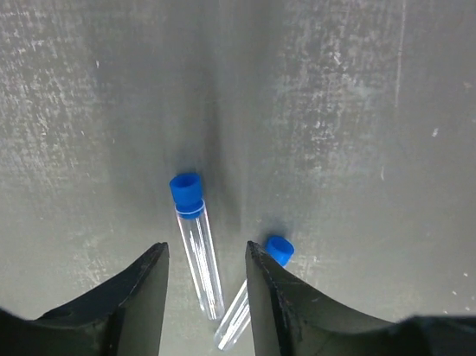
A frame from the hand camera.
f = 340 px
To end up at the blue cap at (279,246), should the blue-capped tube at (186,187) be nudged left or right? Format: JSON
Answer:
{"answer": "right"}
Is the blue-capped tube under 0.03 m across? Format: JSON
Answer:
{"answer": true}
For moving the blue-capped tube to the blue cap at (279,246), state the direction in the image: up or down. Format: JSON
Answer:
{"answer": "down"}
